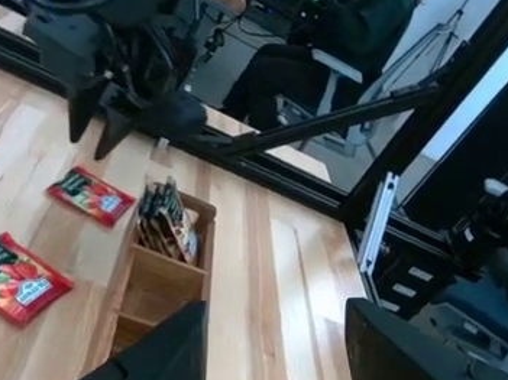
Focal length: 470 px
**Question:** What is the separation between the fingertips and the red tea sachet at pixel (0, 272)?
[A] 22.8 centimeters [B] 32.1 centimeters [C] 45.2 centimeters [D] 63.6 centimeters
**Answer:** B

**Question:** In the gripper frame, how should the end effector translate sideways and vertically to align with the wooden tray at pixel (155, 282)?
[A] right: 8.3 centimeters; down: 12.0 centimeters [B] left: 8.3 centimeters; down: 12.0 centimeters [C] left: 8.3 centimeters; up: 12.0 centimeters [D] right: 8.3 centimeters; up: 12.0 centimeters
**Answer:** B

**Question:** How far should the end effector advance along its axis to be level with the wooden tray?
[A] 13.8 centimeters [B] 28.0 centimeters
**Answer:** B

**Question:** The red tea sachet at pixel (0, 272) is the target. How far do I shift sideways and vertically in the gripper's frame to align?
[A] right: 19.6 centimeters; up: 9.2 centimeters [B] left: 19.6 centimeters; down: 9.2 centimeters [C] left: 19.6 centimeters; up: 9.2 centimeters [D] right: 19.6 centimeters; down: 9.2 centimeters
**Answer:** B

